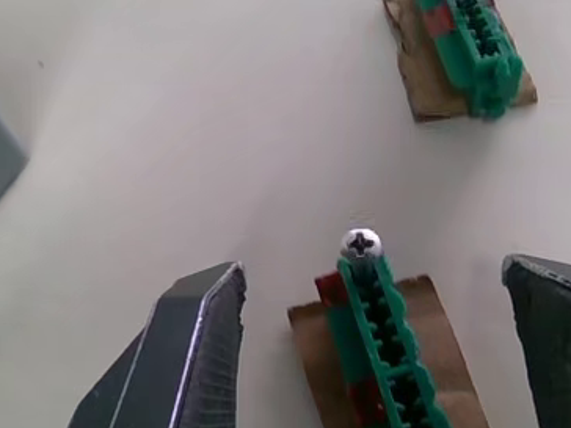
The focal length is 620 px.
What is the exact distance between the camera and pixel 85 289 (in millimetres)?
119

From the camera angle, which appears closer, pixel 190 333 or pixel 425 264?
pixel 190 333

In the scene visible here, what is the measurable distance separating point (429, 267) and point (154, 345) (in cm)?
5.7

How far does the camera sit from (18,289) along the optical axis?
0.396ft

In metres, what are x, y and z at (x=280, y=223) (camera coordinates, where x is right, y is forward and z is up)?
(-0.001, 0.121, -0.002)

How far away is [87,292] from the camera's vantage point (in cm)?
11.8

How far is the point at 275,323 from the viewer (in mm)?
110

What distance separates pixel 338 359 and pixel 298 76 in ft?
0.224

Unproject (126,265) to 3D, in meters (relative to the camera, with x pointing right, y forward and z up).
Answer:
(-0.031, 0.120, -0.010)

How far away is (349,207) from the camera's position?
0.122m

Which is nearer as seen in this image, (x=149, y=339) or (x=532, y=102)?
(x=149, y=339)

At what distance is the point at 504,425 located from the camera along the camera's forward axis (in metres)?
0.095

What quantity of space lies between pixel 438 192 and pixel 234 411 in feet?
0.189

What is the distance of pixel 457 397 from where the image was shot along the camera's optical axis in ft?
0.308

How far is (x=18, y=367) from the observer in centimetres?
11.2

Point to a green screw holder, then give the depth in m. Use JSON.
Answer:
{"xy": [402, 408], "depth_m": 0.088}

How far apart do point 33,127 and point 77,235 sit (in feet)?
0.106
